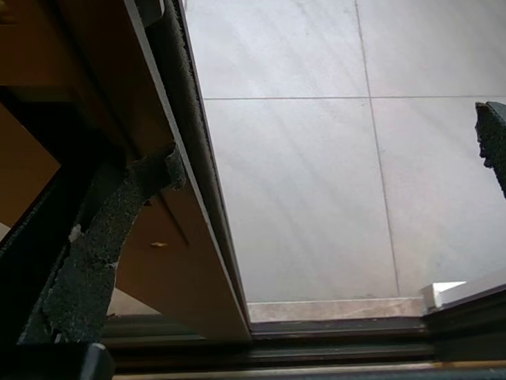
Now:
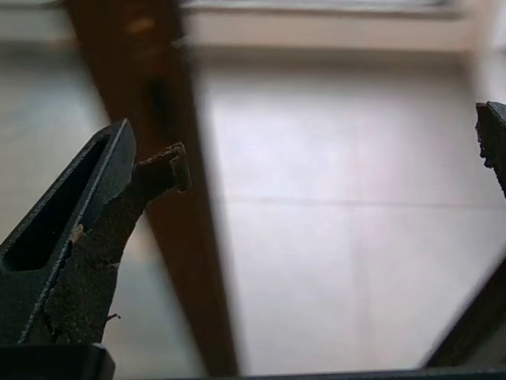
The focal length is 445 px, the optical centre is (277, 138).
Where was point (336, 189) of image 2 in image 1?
[350, 82]
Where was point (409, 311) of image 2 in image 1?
[437, 217]
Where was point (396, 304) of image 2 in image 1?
[423, 211]
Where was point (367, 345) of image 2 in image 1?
[393, 256]
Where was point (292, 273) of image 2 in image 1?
[306, 184]
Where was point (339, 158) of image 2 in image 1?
[351, 44]
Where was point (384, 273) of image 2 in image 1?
[409, 177]
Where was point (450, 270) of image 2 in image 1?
[480, 169]
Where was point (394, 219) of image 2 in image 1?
[417, 114]
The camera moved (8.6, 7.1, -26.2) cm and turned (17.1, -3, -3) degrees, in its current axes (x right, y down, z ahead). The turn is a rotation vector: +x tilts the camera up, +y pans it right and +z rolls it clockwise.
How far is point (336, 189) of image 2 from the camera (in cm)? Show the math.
Match in image 1: (350, 82)
Lens distortion: small
Corrected for the turn = (350, 82) rotated by (-17.1, 3, 3) degrees = (374, 221)
Disparity in x = 374 - 336 = 38 px
Pixels from centre = 374 - 277 = 97 px
Depth = (focal length * move right - pixels from centre * move ahead) / disparity = (445 * 8.6 - 97 * (-26.2)) / 38 = (3827 - (-2541.4)) / 38 = 6368.4 / 38 = 167.6 cm
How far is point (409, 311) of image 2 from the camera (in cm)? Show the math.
Match in image 1: (437, 217)
Lens distortion: small
Corrected for the turn = (437, 217) rotated by (-17.1, 3, 3) degrees = (475, 381)
Disparity in y = 381 - 311 = 70 px
Pixels from centre = 381 - 138 = 243 px
Depth = (focal length * move down - pixels from centre * move ahead) / disparity = (445 * 7.1 - 243 * (-26.2)) / 70 = (3159.5 - (-6366.6)) / 70 = 9526.1 / 70 = 136.1 cm
